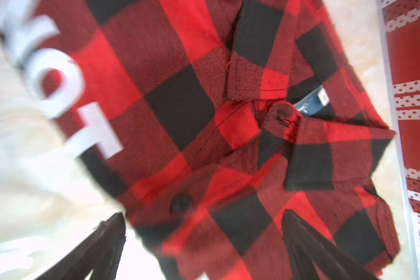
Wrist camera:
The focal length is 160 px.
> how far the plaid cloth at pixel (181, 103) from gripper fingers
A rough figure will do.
72 millimeters
